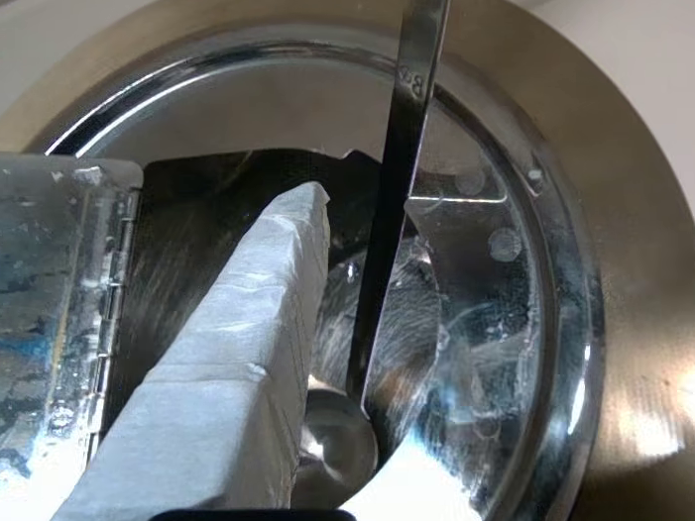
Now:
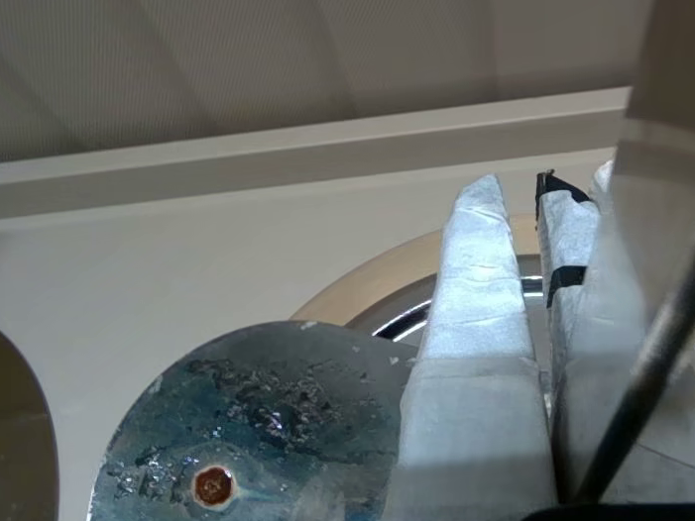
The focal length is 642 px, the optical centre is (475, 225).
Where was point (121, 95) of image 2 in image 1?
out of view
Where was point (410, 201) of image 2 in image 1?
[82, 17]
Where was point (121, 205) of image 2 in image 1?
out of view
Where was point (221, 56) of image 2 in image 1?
out of view
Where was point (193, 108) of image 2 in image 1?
out of view
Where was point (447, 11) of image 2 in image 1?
out of view
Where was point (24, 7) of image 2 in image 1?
out of view
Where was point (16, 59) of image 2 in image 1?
out of view
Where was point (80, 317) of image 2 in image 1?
out of view
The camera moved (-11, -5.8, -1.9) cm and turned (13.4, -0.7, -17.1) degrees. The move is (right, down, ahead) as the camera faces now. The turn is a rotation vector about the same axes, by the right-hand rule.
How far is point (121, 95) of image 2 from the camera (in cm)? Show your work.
Match in image 1: out of view, so can't triangulate
Estimated depth ~ 29.6 cm
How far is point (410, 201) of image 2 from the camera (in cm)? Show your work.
Match in image 1: (82, 17)
Lens distortion: small
With the camera's turn undone = (82, 17) rotated by (-13.4, 0.7, 17.1) degrees = (169, 77)
Shift in x = 169 - 410 = -241 px
Pixels from centre = 169 - 475 = -306 px
Depth = (focal length * move right - pixels from centre * move ahead) / shift = (642 * (-11) - (-306) * (-1.9)) / (-241) = (-7062 - 581.4) / (-241) = -7643.4 / (-241) = 31.7 cm
